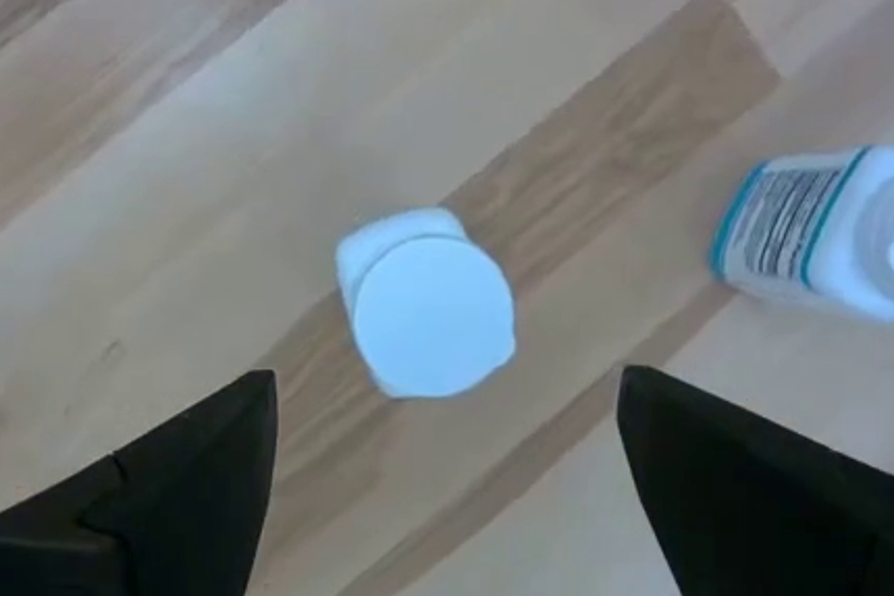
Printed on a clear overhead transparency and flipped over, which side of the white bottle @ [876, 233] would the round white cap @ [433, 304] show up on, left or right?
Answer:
right
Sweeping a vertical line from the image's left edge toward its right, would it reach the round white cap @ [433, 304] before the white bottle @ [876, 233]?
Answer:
yes
